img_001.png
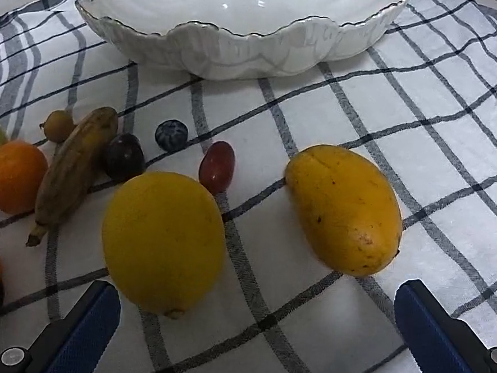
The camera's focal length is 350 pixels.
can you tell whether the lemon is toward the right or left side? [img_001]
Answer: left
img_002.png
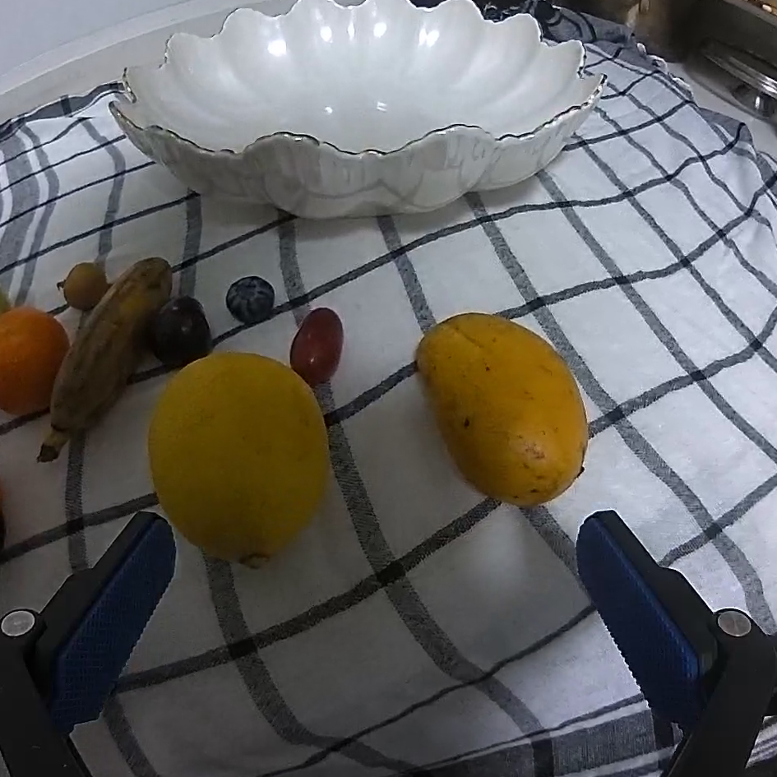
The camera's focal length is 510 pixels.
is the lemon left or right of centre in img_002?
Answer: left
